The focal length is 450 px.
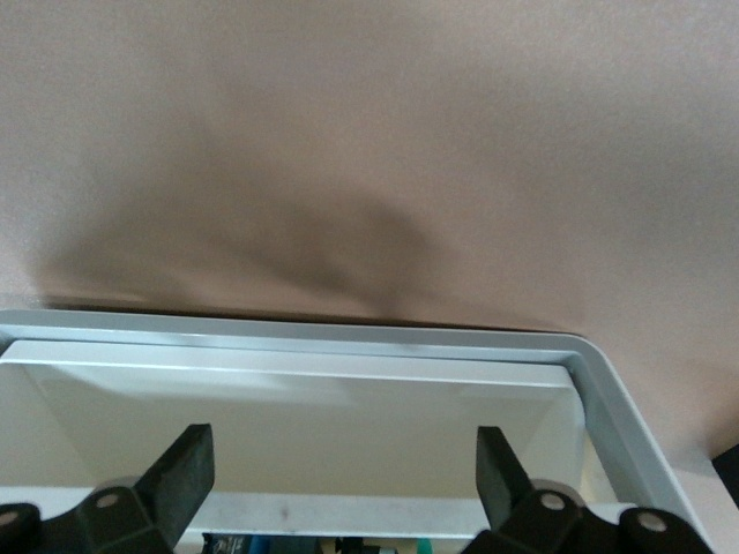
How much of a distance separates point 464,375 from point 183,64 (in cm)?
16.1

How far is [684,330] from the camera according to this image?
0.211 m

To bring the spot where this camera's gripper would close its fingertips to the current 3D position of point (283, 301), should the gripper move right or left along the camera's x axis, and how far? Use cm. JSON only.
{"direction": "left", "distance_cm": 3.1}

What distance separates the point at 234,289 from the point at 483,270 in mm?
110

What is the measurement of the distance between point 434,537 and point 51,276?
19.2 cm

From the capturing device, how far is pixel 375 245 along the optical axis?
0.604ft

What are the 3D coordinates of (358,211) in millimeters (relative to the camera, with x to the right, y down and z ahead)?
(-6, -27, 174)

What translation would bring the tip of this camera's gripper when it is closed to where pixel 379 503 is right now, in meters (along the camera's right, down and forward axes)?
(0.012, 0.009, -0.020)

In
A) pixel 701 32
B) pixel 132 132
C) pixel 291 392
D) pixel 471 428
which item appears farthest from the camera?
pixel 471 428

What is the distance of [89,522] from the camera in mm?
96

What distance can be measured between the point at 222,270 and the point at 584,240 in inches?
6.00

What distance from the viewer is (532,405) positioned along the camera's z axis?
0.689 ft

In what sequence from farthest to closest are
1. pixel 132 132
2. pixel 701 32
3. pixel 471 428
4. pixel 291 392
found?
1. pixel 471 428
2. pixel 291 392
3. pixel 132 132
4. pixel 701 32

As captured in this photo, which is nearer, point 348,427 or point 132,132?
point 132,132

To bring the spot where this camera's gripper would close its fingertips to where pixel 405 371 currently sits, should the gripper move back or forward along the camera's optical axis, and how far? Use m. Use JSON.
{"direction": "forward", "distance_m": 0.033}

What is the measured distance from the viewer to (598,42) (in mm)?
135

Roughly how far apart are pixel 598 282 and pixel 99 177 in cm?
20.7

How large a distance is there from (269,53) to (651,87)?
123 millimetres

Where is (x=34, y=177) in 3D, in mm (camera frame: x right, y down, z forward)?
(-128, -40, 168)

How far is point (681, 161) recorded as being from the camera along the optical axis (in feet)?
0.519

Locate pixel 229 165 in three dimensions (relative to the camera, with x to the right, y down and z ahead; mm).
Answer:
(-53, -43, 163)

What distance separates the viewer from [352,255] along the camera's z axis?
0.616 ft

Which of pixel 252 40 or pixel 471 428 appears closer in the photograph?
pixel 252 40

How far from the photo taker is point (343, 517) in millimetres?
140

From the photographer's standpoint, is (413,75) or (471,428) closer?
(413,75)

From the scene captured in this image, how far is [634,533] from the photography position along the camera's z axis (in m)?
0.094

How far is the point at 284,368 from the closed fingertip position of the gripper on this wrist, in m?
0.047
